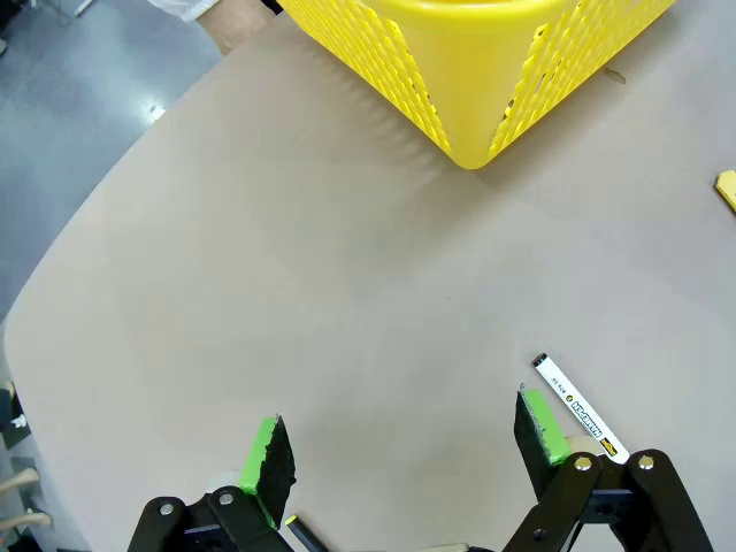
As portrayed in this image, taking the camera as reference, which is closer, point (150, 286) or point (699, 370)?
point (699, 370)

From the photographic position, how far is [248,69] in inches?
11.77

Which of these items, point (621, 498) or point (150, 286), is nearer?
point (621, 498)

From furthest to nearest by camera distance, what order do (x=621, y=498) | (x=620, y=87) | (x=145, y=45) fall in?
(x=145, y=45) > (x=620, y=87) > (x=621, y=498)

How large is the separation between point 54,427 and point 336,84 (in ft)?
1.299

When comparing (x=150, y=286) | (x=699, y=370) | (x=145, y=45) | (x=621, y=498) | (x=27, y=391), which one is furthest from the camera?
(x=145, y=45)

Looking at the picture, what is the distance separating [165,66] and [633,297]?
1896 mm

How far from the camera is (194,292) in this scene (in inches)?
11.04

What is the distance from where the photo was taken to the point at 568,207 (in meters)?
0.234

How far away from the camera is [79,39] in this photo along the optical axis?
5.744 feet

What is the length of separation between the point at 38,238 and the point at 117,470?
73.80 inches

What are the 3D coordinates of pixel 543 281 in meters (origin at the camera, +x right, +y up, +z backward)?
(0.105, 0.000, -0.232)

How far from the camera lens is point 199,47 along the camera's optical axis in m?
1.466

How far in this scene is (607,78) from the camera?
0.783ft

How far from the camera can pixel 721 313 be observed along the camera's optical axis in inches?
7.93

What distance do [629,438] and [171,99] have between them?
1763mm

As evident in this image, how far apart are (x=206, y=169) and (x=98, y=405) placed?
0.216m

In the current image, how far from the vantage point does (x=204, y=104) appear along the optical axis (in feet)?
0.996

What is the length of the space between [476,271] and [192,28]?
1.889 m

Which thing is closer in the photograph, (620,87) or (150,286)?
(620,87)

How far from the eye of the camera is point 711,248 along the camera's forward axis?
208mm

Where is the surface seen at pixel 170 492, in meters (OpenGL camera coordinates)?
(-0.149, -0.161, -0.265)

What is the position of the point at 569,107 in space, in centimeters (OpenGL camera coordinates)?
(13.7, 11.8, -24.2)
